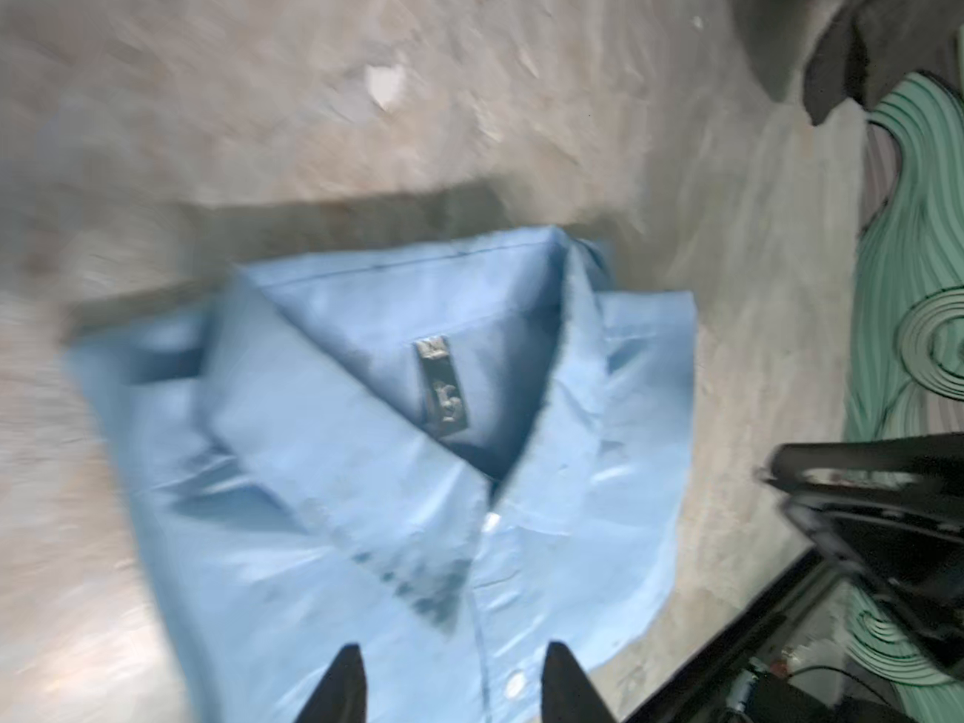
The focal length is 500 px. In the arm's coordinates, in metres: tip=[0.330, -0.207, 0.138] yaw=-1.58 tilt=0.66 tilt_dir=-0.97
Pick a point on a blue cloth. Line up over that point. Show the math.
Blue cloth: at (331, 527)
Spot straight below the gripper: (310, 519)
Offset right in the image ≈ 0.006 m
Offset up in the image ≈ -0.004 m
Image right, in the arm's axes = (cos(yaw), sin(yaw)) = (cos(-1.58), sin(-1.58)) = (-0.009, -1.000)
Image up, in the arm's axes = (-sin(yaw), cos(yaw)) = (1.000, -0.009)
Move = offset right * image right + offset up * image up = 0.006 * (-0.009, -1.000) + (-0.004) * (1.000, -0.009) = (-0.004, -0.006) m
New position = tip + move = (0.330, -0.207) + (-0.004, -0.006) = (0.326, -0.213) m
Distance to move = sqrt((-0.004)^2 + (-0.006)^2) = 0.007 m
Lined up to begin with (within 0.02 m)? 0.007 < 0.02, so yes
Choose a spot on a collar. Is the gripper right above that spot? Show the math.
Collar: at (370, 484)
Spot straight below the gripper: (310, 519)
Offset right in the image ≈ 0.020 m
Offset up in the image ≈ 0.008 m
Image right, in the arm's axes = (cos(yaw), sin(yaw)) = (cos(-1.58), sin(-1.58)) = (-0.009, -1.000)
Image up, in the arm's axes = (-sin(yaw), cos(yaw)) = (1.000, -0.009)
Move = offset right * image right + offset up * image up = 0.020 * (-0.009, -1.000) + 0.008 * (1.000, -0.009) = (0.008, -0.020) m
New position = tip + move = (0.330, -0.207) + (0.008, -0.020) = (0.338, -0.227) m
Distance to move = sqrt(0.008^2 + (-0.020)^2) = 0.022 m
Lined up (within 0.02 m)? 0.022 >= 0.02, so no
